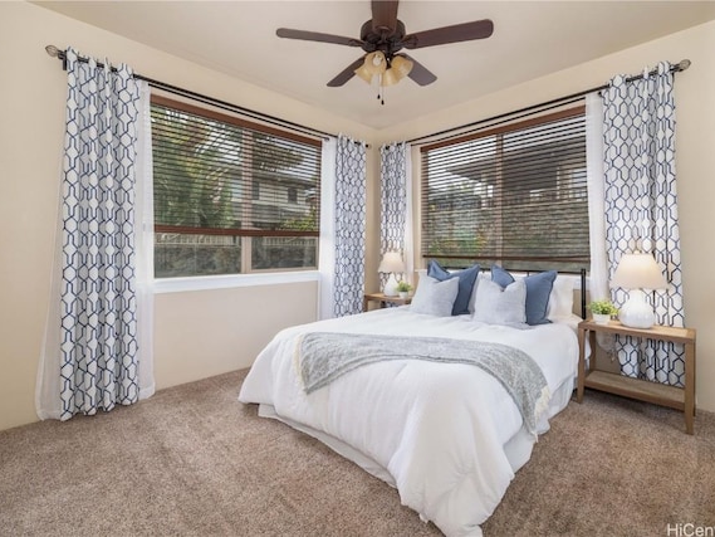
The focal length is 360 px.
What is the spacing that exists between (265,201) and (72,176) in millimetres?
1569

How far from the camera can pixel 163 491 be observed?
1777 millimetres

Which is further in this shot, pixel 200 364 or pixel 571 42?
pixel 200 364

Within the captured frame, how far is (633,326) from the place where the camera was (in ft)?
8.11

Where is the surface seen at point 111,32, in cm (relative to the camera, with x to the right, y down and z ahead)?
(-182, -175, 276)

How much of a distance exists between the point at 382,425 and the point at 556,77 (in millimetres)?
3307

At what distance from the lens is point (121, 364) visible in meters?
2.71

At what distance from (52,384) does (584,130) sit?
14.8 feet

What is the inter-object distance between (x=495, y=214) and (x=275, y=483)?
307 cm

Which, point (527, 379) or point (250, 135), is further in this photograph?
point (250, 135)

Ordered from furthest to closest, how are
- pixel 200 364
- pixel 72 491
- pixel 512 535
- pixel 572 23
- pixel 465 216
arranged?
pixel 465 216, pixel 200 364, pixel 572 23, pixel 72 491, pixel 512 535

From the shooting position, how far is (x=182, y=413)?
2611 millimetres

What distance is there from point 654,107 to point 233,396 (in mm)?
3852

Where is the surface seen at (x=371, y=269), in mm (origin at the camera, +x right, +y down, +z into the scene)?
(188, 17, 4754)

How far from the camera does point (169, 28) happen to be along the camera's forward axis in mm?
2686

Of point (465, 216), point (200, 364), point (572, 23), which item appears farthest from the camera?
point (465, 216)

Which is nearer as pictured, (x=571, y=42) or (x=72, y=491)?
(x=72, y=491)

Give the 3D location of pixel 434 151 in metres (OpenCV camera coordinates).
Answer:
(0.90, -1.37, 4.23)

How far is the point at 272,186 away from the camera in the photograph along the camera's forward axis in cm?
375

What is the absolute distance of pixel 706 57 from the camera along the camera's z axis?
2477 mm

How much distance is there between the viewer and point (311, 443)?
7.20 feet

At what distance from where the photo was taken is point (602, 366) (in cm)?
299

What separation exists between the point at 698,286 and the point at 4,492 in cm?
430
